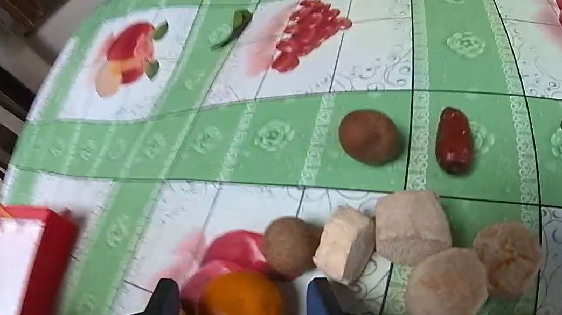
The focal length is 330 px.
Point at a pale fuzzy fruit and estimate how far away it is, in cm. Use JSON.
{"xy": [413, 230], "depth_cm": 9.5}
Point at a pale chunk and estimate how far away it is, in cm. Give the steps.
Location: (345, 252)
Edges: (329, 278), (362, 212)
Apparent span = √((362 − 329)² + (278 − 212)²) = 74 px
Physical span ≈ 2.5 cm
Distance = focal length × physical span / apparent span = 330 × 2.5 / 74 = 11.1 cm
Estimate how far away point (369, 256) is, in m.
0.116
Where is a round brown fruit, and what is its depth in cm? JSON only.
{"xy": [368, 135], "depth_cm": 12.3}
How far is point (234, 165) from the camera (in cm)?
18.1
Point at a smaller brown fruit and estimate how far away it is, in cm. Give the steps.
Location: (291, 242)
Edges: (282, 275), (296, 218)
Apparent span = √((296 − 282)² + (275 − 218)²) = 59 px
Physical span ≈ 2.3 cm
Distance = focal length × physical span / apparent span = 330 × 2.3 / 59 = 12.9 cm
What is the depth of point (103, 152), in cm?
27.6
